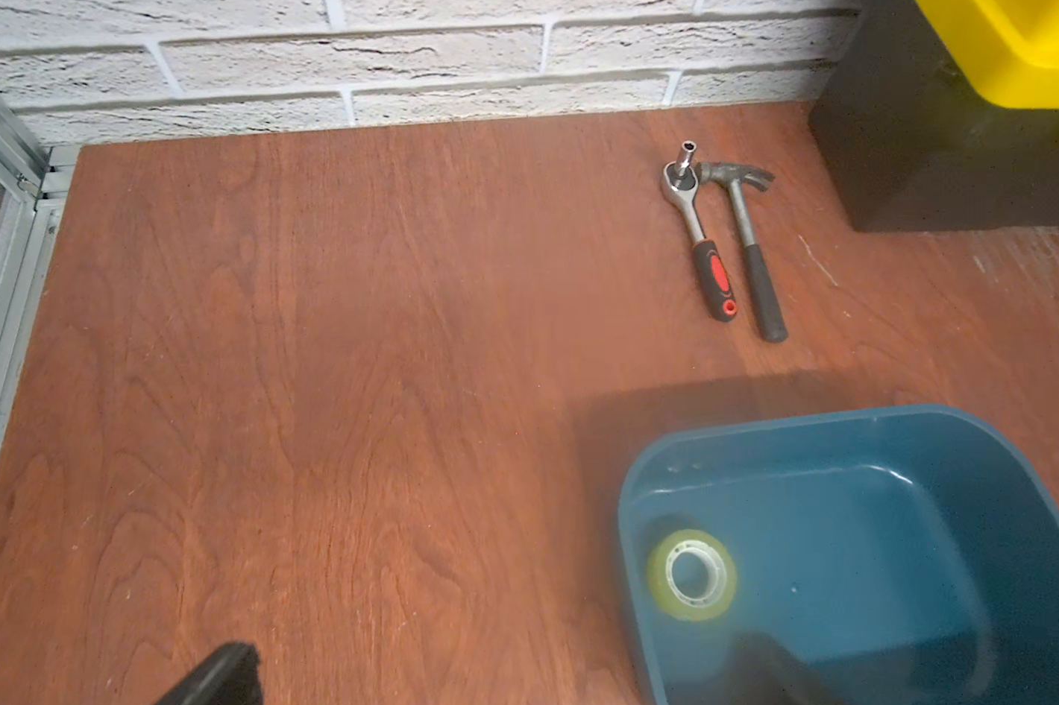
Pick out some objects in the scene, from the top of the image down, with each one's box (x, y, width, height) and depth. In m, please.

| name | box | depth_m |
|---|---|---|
| ratchet wrench | [660, 141, 78, 181] | 0.443 |
| hammer | [698, 162, 90, 181] | 0.386 |
| yellow tape roll | [647, 529, 90, 93] | 0.299 |

